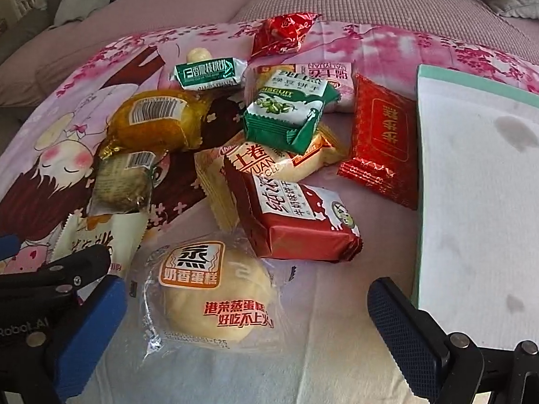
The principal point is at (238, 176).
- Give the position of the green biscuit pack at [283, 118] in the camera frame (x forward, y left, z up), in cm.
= (17.1, -2.3, 4.5)
